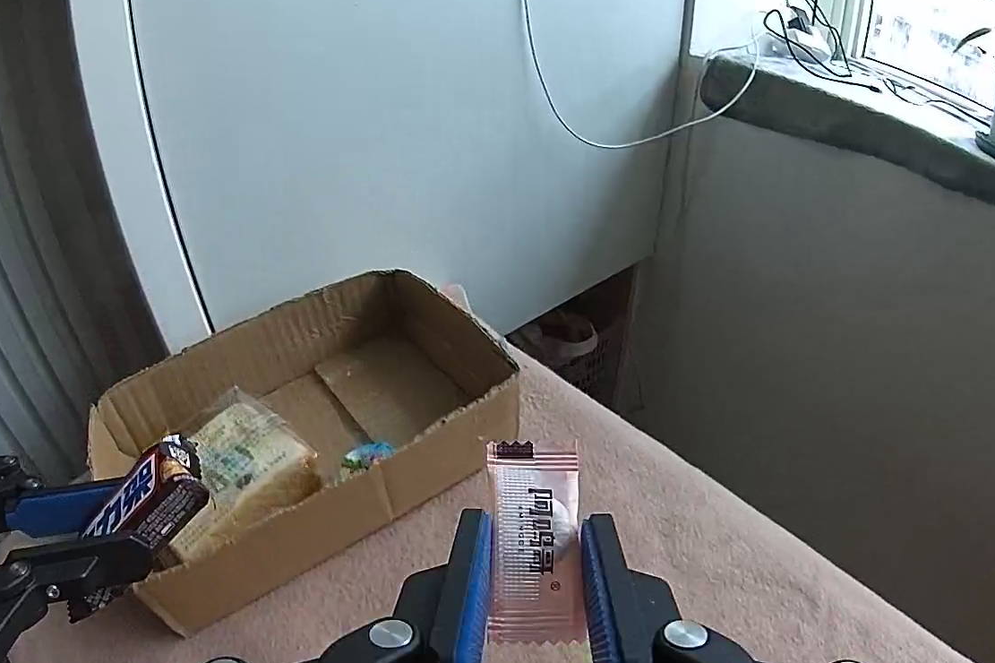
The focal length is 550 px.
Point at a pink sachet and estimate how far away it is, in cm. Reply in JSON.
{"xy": [537, 589], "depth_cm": 11.4}
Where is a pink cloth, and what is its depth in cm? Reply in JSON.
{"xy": [786, 589], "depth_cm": 28.3}
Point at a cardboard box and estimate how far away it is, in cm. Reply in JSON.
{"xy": [369, 358], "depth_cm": 41.9}
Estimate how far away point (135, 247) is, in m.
0.297
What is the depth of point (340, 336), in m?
0.415
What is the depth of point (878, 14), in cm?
89.3
